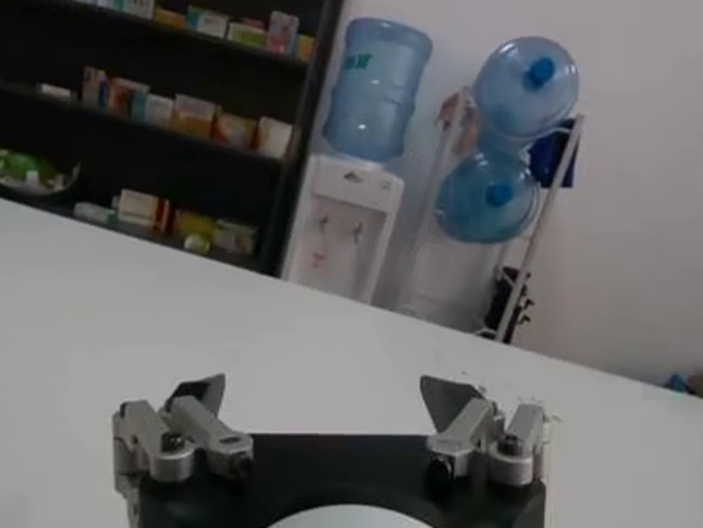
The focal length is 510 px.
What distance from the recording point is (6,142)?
1879 mm

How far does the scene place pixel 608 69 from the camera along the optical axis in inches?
71.10

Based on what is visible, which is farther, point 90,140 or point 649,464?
point 90,140

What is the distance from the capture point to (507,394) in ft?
1.71

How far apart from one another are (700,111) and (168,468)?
2.17m

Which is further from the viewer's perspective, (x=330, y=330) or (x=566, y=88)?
(x=566, y=88)

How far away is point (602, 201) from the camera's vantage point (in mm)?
1925

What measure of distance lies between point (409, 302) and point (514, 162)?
66.9 cm

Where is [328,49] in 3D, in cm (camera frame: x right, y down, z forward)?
(-8.3, -74.5, 176.7)

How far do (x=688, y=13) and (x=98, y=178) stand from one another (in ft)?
6.99

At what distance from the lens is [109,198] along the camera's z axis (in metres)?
1.93

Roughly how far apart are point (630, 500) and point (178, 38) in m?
1.79

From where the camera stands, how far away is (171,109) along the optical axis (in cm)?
175.9

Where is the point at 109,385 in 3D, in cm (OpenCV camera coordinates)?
(-17.1, 8.6, 34.3)

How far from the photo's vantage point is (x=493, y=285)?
1993 mm

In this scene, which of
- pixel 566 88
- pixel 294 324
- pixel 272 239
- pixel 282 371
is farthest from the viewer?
pixel 272 239

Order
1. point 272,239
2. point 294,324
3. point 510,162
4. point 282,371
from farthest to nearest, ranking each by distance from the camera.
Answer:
point 272,239
point 510,162
point 294,324
point 282,371

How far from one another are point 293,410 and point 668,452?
0.36 meters

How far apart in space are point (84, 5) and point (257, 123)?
0.66 metres

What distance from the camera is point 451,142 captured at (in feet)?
5.12

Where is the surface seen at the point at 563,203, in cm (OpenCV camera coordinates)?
(76.2, -22.0, 193.0)

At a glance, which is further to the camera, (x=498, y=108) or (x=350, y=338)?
(x=498, y=108)

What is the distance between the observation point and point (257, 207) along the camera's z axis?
6.284 feet
